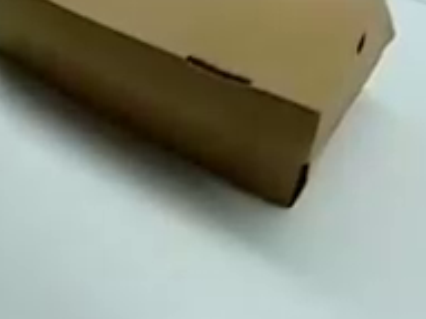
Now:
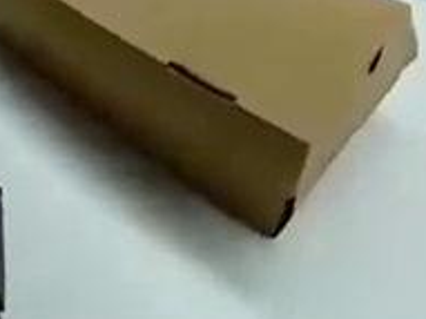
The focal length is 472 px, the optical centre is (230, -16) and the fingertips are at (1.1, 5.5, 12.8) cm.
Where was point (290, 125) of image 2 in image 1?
[301, 99]
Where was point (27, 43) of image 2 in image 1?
[39, 57]
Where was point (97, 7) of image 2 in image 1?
[110, 16]
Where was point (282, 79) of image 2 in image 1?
[287, 62]
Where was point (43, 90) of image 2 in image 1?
[57, 99]
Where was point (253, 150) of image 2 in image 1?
[267, 129]
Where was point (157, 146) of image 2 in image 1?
[172, 138]
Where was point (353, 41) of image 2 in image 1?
[341, 26]
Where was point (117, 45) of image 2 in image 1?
[134, 48]
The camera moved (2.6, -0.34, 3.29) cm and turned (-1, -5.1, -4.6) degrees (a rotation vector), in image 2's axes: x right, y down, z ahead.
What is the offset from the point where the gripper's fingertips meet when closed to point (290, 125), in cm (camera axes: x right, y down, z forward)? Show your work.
Match in image 1: (301, 99)
Lens distortion: small
With the camera's turn undone = (301, 99) rotated by (1, 5.1, 4.6) degrees = (335, 99)
Parallax in x = 335 - 290 = 45 px
Pixels from centre = 335 - 230 = 105 px
Depth = (focal length × move right - pixels from centre × move ahead) / parallax = (472 × 2.6 - 105 × 3.29) / 45 = (1227.2 - 345.45) / 45 = 881.75 / 45 = 19.6 cm
Right of the camera ≈ 2.6 cm
Down from the camera ≈ 6.1 cm
From the fingertips = (right, down, depth) - fingertips = (2.6, 6.1, 19.6) - (1.1, 5.5, 12.8) = (1.5, 0.6, 6.8) cm
If I closed now, would that point be between the fingertips? no
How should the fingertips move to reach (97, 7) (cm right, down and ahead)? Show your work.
Match in image 1: (110, 16)
Lens distortion: small
With the camera's turn undone = (110, 16) rotated by (1, 5.1, 4.6) degrees = (152, -1)
Parallax in x = 152 - 97 = 55 px
Pixels from centre = 152 - 230 = -78 px
Depth = (focal length × move right - pixels from centre × move ahead) / parallax = (472 × 2.6 - (-78) × 3.29) / 55 = (1227.2 - (-256.62)) / 55 = 1483.82 / 55 = 27.0 cm
Right of the camera ≈ -7.9 cm
Down from the camera ≈ 1.4 cm
From the fingertips = (right, down, depth) - fingertips = (-7.9, 1.4, 27.0) - (1.1, 5.5, 12.8) = (-9.0, -4.1, 14.2) cm
If I closed now, would that point be between the fingertips? no
